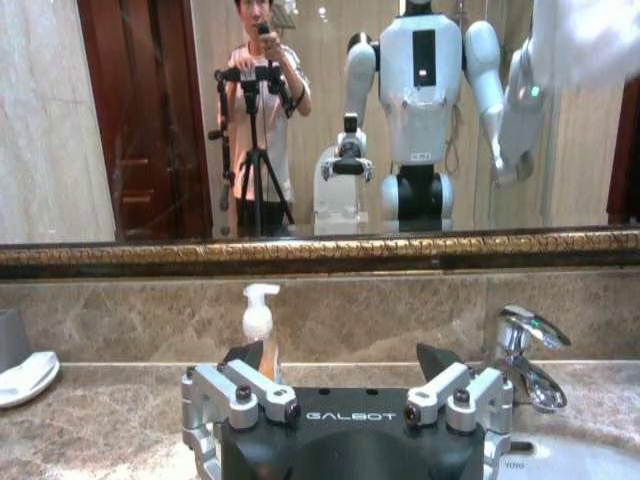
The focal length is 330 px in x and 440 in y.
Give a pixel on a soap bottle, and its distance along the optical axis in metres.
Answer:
(259,326), 0.454 metres

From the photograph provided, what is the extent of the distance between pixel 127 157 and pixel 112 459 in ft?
5.88

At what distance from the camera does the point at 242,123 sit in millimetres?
1591

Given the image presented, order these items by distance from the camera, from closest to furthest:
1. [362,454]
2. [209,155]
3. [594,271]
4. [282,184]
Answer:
[362,454], [594,271], [282,184], [209,155]

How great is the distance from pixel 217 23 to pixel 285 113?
2.185 feet

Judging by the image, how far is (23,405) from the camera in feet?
1.75

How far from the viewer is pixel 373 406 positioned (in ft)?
0.42

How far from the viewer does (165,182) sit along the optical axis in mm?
1919

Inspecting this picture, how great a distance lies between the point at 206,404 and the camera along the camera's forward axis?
0.487 feet

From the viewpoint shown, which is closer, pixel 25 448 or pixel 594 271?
pixel 25 448

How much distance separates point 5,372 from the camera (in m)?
0.57

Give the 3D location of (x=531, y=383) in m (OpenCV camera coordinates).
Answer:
(0.255, 0.131, 0.397)

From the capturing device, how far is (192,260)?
21.92 inches

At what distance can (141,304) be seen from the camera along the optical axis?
0.58 metres

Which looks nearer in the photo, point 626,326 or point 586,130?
point 626,326

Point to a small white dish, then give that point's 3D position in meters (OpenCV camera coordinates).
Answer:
(25, 375), at (-0.513, 0.172, 0.550)

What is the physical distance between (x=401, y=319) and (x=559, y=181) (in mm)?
2000

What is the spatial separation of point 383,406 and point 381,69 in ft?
3.67

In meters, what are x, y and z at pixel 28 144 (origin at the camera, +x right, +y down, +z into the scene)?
(-0.829, -0.203, 0.899)
